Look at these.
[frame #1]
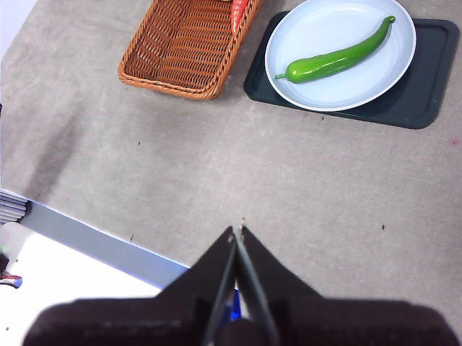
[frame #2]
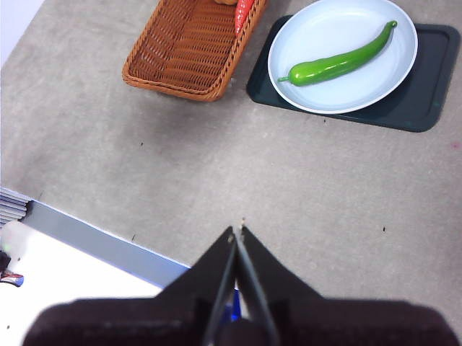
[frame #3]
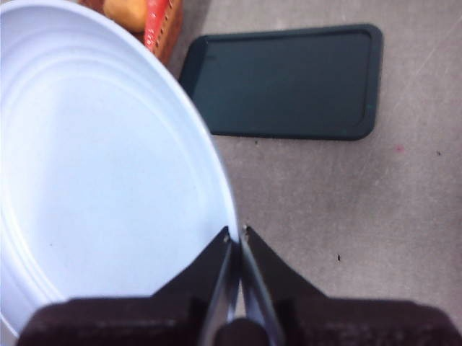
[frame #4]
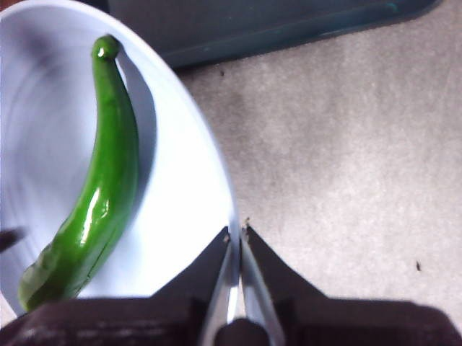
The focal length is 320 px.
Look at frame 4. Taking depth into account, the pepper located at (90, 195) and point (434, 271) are 182 millimeters apart.
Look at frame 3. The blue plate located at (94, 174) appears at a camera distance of 172 millimeters.
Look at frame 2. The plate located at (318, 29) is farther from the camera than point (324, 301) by 446 millimeters.
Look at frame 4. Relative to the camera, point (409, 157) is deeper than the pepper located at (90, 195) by 26 millimeters.
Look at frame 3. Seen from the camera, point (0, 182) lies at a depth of 191 millimeters.
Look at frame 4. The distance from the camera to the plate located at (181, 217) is 154 millimeters.
